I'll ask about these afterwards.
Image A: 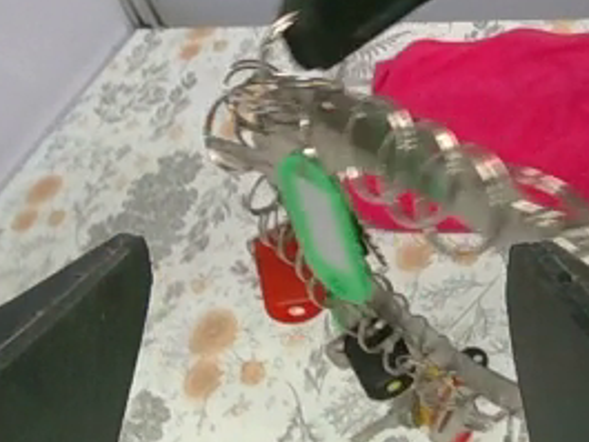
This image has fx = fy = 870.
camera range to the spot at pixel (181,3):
1036 mm
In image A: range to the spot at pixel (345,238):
198 mm
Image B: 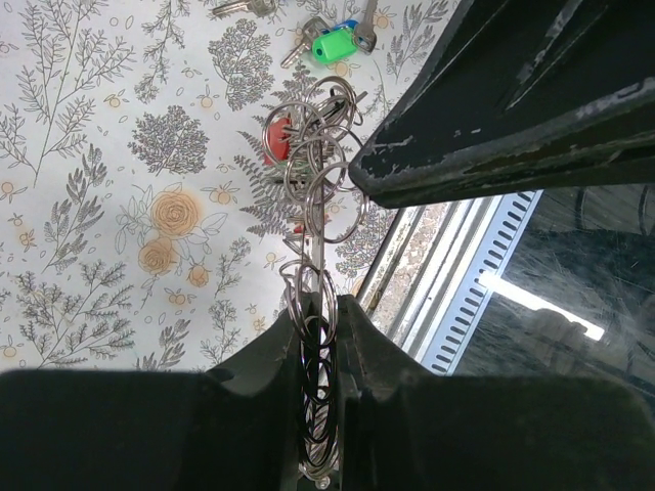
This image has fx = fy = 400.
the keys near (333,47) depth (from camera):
337 mm
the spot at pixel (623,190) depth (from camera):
437 mm
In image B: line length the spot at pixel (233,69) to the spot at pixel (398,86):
149 mm
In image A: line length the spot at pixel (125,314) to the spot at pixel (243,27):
843 mm
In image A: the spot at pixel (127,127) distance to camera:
893 mm
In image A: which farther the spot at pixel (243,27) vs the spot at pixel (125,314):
the spot at pixel (243,27)
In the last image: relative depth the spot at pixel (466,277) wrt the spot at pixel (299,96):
57 mm
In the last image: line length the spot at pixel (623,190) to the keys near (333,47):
355 mm
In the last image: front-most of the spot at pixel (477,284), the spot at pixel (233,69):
the spot at pixel (233,69)
